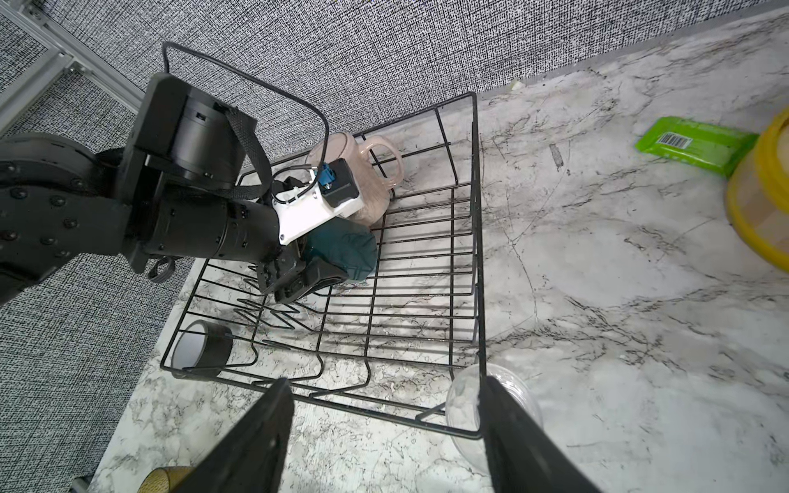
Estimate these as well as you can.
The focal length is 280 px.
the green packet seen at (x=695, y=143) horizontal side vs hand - right
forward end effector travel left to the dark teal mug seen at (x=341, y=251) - 21.9 centimetres
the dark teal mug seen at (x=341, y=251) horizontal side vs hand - left
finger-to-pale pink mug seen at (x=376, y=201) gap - 33.8 centimetres
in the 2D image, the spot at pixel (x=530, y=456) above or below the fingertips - below
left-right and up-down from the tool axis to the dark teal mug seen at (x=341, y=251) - left 5.2 centimetres and down 6.7 centimetres
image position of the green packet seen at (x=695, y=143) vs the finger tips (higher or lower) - higher
